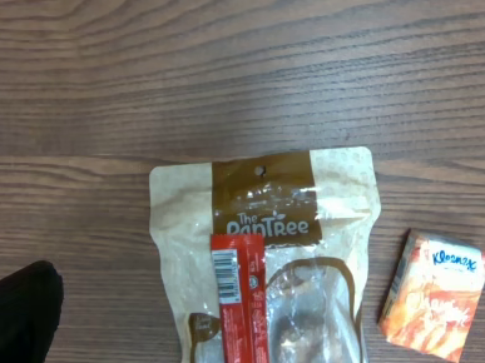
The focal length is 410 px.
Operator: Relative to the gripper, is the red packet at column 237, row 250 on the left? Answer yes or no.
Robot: yes
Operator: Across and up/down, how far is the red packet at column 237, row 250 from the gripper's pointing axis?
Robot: 2.0 cm left / 10.0 cm down
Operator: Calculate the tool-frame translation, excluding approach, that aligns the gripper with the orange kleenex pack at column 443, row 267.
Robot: 11.3 cm right / 11.7 cm down
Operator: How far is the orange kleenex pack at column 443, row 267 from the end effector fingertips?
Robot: 20.8 cm
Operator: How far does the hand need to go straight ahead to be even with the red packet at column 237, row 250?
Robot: 12.7 cm
